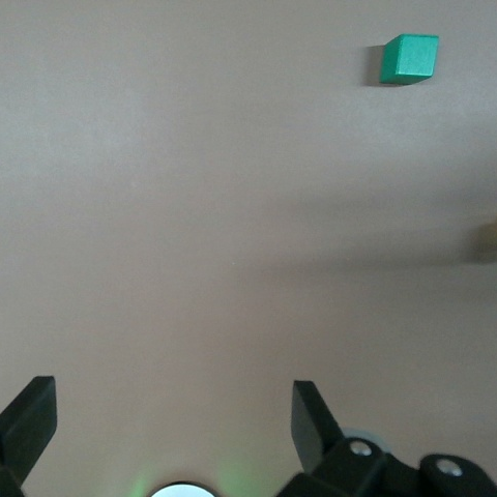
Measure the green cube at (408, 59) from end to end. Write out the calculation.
True size ~ 6.3 cm
Opposite edges: (408, 34), (408, 84)
Apparent size = 84 - 34 = 50 px
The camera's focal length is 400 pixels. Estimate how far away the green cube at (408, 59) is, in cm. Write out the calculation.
Depth = focal length * true size / apparent size = 400 * 6.3 / 50 = 50.4 cm
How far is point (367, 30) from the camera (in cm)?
54.5
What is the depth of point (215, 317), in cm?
63.9
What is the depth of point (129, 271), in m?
0.62
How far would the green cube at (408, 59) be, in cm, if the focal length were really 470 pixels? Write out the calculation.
Depth = focal length * true size / apparent size = 470 * 6.3 / 50 = 59.2 cm
